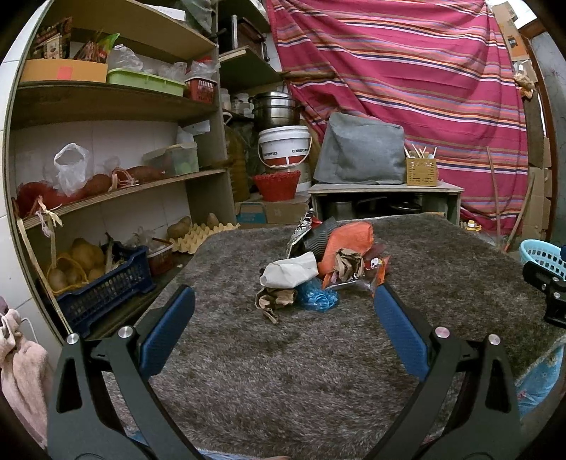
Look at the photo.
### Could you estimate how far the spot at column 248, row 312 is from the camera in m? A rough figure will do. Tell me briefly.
0.30 m or so.

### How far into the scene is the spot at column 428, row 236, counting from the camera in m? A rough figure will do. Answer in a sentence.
The depth is 0.46 m.

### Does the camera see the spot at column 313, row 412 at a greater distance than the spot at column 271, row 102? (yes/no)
no

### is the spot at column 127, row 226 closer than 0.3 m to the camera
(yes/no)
no

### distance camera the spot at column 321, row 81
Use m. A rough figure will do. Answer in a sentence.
It's 1.16 m away.

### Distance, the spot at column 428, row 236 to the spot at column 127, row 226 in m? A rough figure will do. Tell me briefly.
Just about 0.99 m.

